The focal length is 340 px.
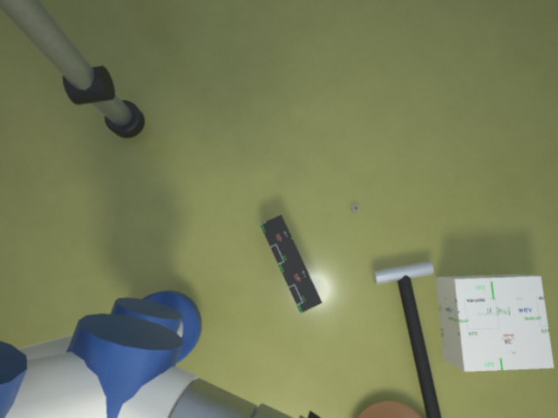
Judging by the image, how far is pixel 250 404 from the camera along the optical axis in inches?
12.23

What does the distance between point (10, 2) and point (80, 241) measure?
0.418 metres

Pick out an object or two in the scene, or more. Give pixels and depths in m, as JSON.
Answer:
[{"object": "box", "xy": [493, 322], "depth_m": 0.589}, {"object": "hammer", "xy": [414, 326], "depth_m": 0.631}]

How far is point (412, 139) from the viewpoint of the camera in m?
0.711

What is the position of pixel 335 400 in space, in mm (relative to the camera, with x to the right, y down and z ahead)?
(104, 352, 633)

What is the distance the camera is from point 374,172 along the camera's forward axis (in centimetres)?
69.9

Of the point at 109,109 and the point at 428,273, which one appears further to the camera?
the point at 428,273

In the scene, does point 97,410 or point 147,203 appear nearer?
point 97,410

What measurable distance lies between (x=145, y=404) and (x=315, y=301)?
0.380m

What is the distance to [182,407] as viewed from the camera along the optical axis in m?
0.289

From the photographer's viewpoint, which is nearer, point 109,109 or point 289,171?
point 109,109

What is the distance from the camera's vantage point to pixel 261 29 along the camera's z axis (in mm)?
741

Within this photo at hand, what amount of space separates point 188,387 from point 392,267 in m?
0.458

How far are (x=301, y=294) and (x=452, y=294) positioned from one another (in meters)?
0.267

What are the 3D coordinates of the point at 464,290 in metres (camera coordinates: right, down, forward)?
(0.321, 0.141, 0.596)

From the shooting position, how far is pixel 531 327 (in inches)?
23.17

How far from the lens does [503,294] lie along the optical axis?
1.955ft

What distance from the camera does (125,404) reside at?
288mm
